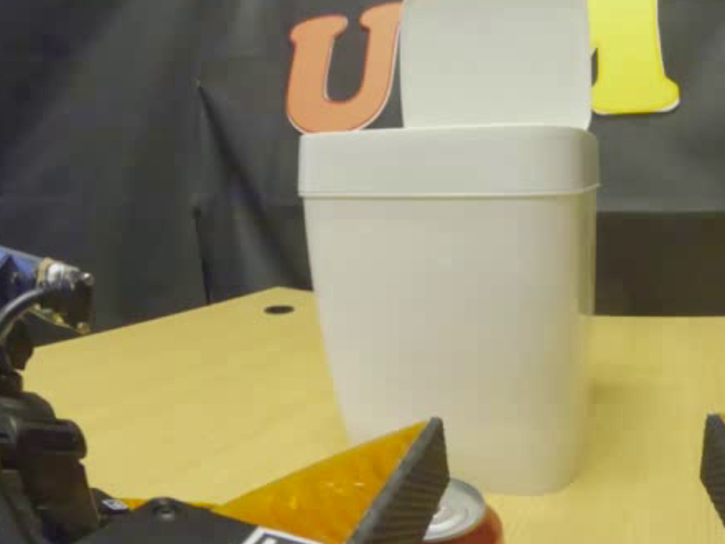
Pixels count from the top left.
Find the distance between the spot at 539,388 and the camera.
Maybe 334 millimeters.

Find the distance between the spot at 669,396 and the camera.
Maybe 470 millimeters.

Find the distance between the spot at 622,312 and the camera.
Maybe 751 millimeters.

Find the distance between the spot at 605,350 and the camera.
Maybe 630 millimeters.

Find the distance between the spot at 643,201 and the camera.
Maybe 678 millimeters.

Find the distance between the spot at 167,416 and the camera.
Maybe 562 millimeters.

